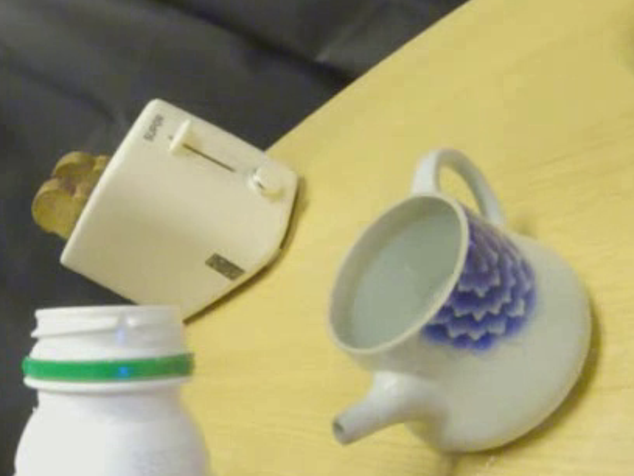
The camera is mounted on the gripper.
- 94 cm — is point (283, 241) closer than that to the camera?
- yes
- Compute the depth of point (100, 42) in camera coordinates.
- Point (100, 42) sits about 61.4 cm away.
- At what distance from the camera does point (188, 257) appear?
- That's 40.6 cm.
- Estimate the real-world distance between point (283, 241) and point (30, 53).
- Close to 47.0 cm.
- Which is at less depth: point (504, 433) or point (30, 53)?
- Point (504, 433) is closer.
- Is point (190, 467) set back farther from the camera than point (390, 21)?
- no
